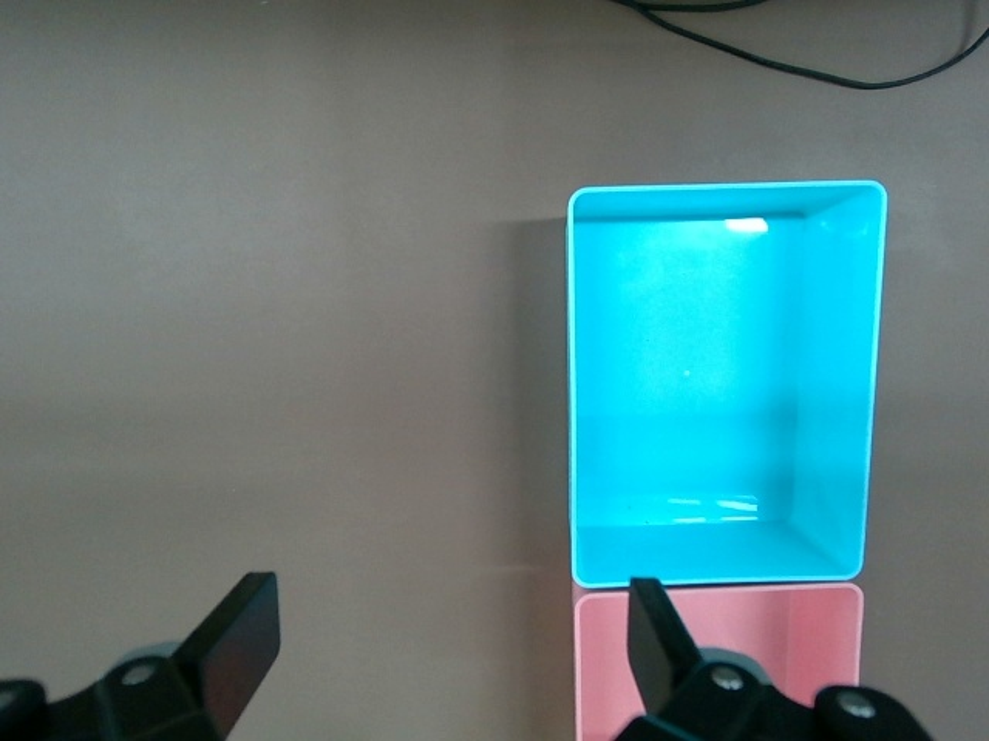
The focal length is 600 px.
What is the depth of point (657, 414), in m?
0.568
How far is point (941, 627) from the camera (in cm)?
59.3
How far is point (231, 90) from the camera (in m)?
0.529
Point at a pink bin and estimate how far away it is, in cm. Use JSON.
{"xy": [801, 632], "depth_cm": 57.1}
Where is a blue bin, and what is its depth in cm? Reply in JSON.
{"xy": [722, 331], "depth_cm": 55.7}
